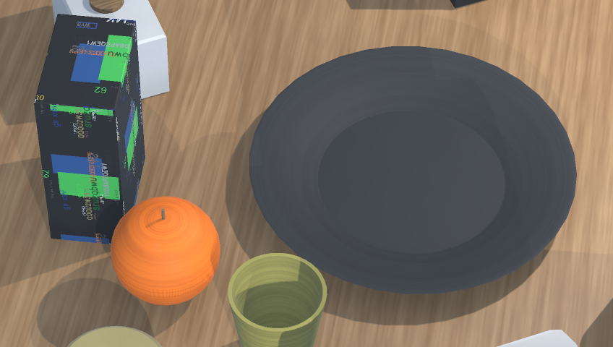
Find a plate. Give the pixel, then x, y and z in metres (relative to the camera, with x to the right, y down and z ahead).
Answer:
(413, 170), at (0.087, -0.003, 1.716)

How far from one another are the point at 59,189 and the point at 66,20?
0.427 feet

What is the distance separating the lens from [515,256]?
5.376ft

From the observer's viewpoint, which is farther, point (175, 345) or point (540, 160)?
point (540, 160)

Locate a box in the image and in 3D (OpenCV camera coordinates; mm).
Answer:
(90, 126), at (-160, -35, 1561)

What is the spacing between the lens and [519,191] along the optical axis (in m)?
1.698

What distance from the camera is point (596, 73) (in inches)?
70.64

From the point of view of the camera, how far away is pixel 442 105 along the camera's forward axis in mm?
1759

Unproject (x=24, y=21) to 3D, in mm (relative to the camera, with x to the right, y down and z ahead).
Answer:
(-245, -132, 1826)

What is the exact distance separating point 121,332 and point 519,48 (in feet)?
1.518

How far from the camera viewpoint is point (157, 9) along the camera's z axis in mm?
1838

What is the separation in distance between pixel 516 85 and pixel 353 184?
167mm

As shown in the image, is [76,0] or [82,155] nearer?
[82,155]

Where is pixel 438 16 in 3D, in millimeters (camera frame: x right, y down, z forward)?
(115, -136, 1836)

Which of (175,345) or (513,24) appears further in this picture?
(513,24)

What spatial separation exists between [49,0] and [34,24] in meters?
0.032

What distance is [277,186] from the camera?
5.534 ft

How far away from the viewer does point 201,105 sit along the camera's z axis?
1765 millimetres

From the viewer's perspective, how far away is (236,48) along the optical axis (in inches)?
71.20
